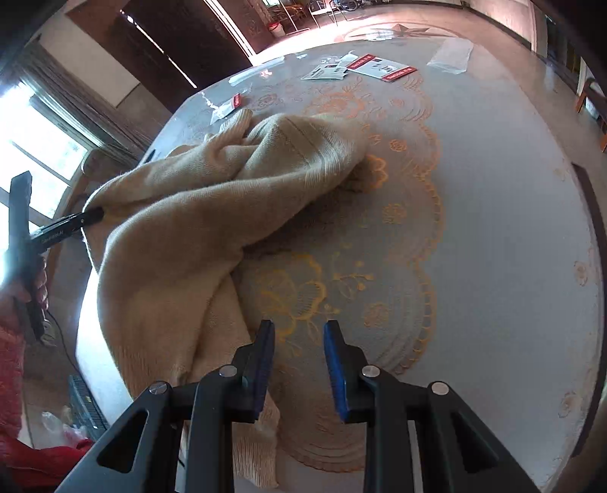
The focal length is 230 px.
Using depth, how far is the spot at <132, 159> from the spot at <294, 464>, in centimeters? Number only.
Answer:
275.9
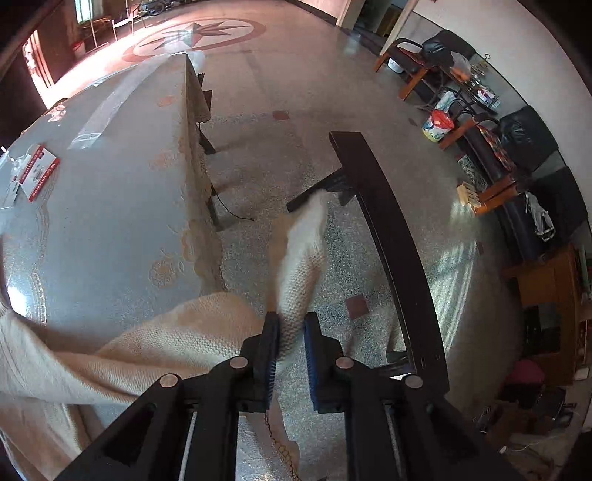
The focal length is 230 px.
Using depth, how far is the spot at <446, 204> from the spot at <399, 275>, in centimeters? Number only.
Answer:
117.0
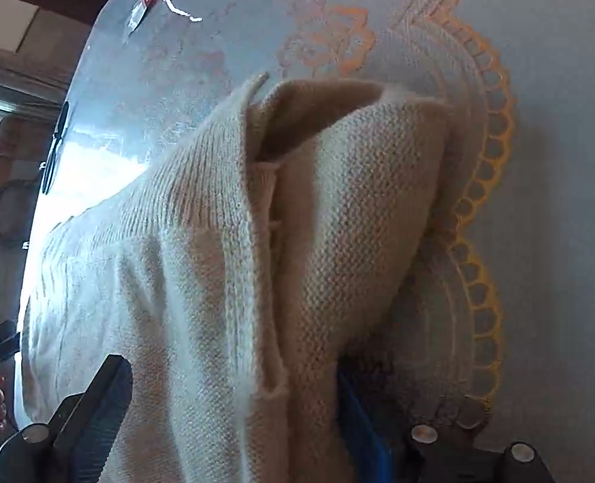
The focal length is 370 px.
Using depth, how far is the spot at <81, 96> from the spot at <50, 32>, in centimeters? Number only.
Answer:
258.7
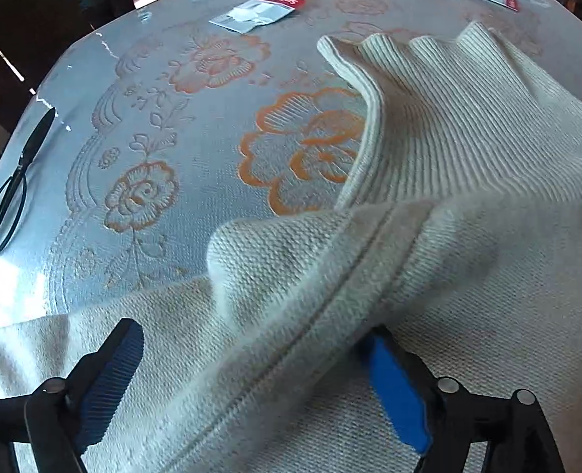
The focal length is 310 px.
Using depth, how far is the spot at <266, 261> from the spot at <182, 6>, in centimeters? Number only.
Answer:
43.2
